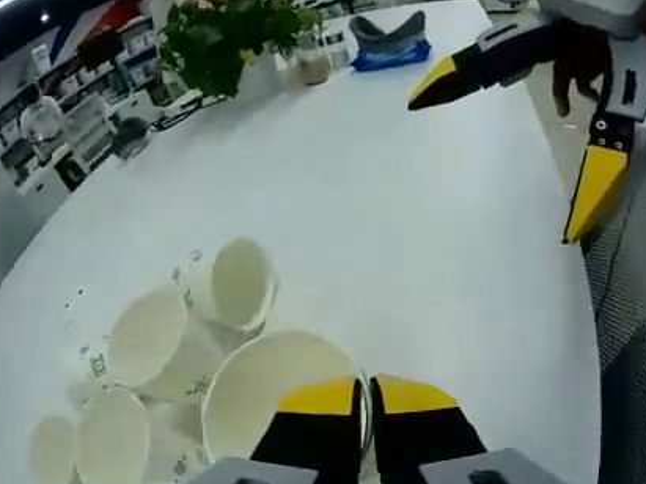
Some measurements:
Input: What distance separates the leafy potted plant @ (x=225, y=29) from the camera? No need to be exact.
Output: 57 centimetres
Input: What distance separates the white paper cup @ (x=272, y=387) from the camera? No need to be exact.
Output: 14 centimetres
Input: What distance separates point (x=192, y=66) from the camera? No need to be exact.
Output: 63 centimetres
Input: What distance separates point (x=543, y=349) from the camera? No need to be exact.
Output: 18 centimetres
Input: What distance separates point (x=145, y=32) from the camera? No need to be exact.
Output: 427 centimetres
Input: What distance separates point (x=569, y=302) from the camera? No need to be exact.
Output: 19 centimetres
